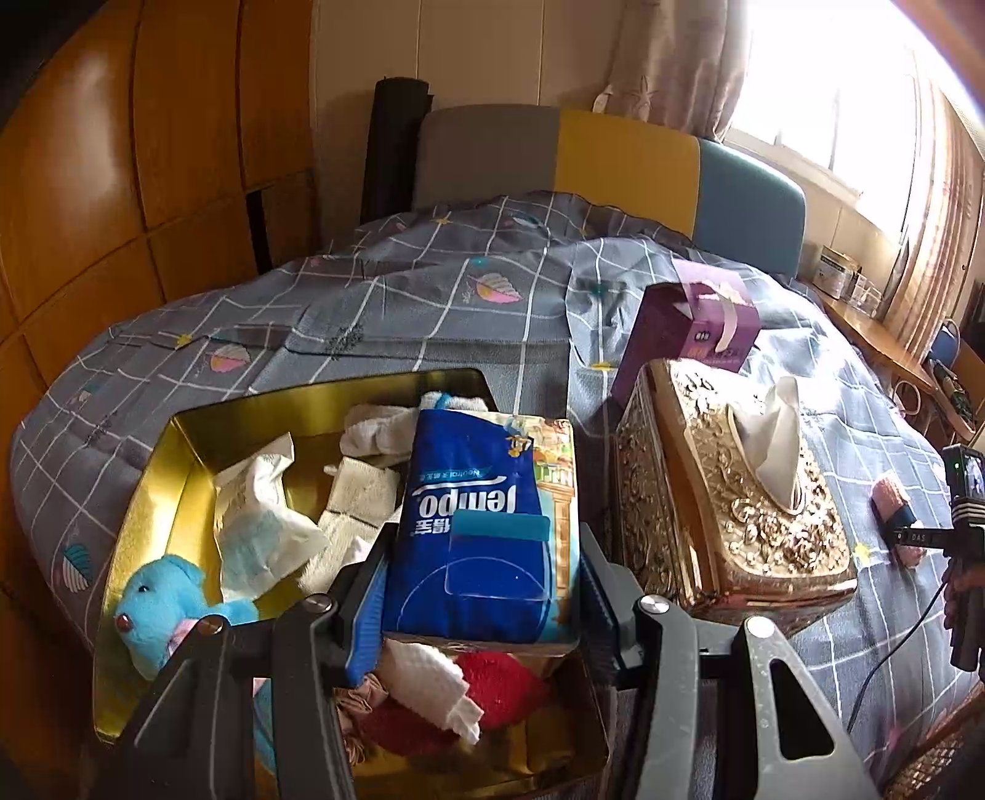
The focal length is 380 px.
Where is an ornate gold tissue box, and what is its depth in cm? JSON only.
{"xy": [706, 540], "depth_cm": 13.4}
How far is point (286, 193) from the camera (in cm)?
96.8
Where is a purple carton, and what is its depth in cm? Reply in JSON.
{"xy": [702, 317], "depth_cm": 23.9}
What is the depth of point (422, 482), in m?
0.109
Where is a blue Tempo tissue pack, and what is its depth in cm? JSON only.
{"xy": [484, 568], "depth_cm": 9.4}
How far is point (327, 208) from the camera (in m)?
1.192
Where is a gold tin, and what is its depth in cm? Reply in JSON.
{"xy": [559, 745], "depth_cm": 14.6}
